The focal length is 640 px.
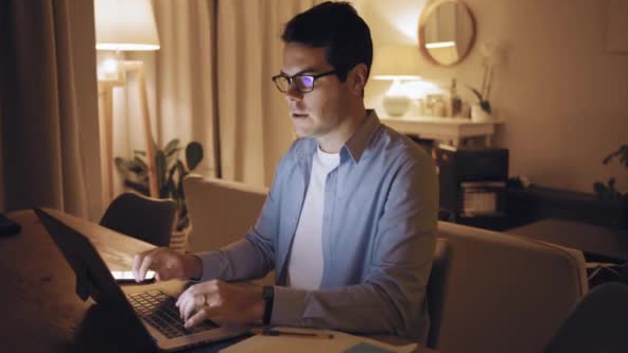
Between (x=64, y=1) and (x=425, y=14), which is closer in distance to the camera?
(x=64, y=1)

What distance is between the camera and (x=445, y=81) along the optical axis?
5.27m

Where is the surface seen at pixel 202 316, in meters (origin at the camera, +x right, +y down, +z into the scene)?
(-0.18, 0.23, 1.05)

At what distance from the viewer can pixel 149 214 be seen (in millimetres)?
2096

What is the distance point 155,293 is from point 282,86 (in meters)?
0.54

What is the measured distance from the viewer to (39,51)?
2.91m

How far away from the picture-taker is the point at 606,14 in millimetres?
4272

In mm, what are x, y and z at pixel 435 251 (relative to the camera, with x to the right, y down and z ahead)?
(248, 154, 1315)

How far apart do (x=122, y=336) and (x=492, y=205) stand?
357 centimetres

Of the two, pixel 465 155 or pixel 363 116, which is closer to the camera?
pixel 363 116

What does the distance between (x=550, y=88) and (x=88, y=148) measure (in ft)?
10.4

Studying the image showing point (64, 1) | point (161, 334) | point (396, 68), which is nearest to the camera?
point (161, 334)

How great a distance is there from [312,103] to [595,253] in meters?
1.67

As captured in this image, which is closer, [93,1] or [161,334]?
[161,334]

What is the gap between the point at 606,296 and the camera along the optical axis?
100 cm

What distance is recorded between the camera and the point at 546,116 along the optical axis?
466 cm

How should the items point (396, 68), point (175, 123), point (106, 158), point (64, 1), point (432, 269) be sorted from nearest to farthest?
point (432, 269) < point (64, 1) < point (106, 158) < point (175, 123) < point (396, 68)

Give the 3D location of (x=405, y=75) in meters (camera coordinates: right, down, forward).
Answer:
(0.73, -0.80, 5.13)

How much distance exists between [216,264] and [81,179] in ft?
6.37

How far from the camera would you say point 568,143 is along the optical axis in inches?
180

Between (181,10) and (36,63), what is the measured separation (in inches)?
58.1

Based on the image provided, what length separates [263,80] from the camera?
4790mm

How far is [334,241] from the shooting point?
141 centimetres
